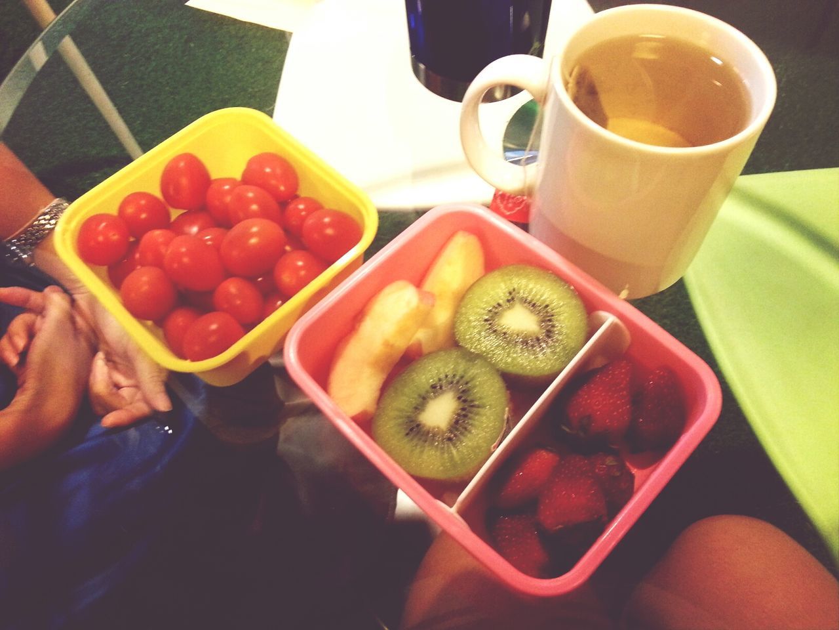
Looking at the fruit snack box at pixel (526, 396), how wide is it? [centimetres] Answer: 13.4 cm, roughly.
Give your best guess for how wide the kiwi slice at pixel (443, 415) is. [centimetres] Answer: Looks like 4.7 cm.
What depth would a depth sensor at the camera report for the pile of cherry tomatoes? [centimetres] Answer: Around 32.6 cm.
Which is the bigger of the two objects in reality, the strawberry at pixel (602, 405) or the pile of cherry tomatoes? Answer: It'd be the pile of cherry tomatoes.
